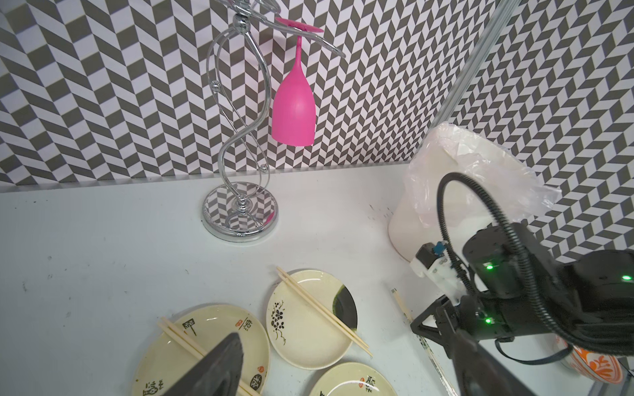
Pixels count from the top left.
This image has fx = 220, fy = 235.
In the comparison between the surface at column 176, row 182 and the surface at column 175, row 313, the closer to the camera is the surface at column 175, row 313.
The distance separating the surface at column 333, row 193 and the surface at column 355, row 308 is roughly thirty centimetres.
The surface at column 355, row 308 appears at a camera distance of thirty-nine centimetres.
